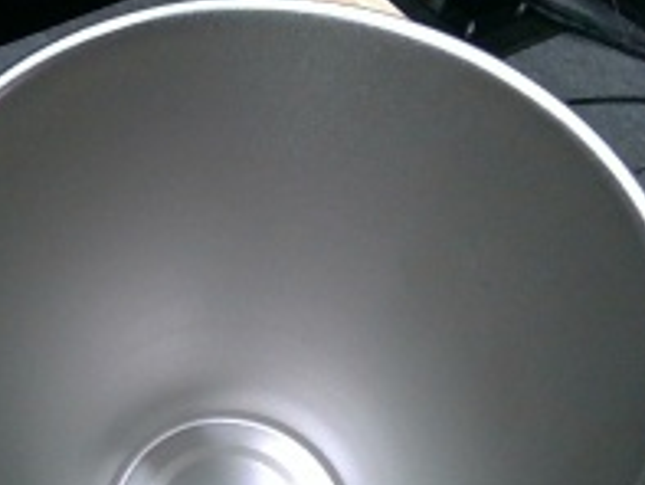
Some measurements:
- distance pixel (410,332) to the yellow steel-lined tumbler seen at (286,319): 21 mm
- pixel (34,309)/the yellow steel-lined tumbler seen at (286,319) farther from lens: The yellow steel-lined tumbler seen at (286,319)
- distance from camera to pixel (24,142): 81 mm
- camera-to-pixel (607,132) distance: 1462 mm
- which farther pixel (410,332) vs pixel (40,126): Pixel (410,332)
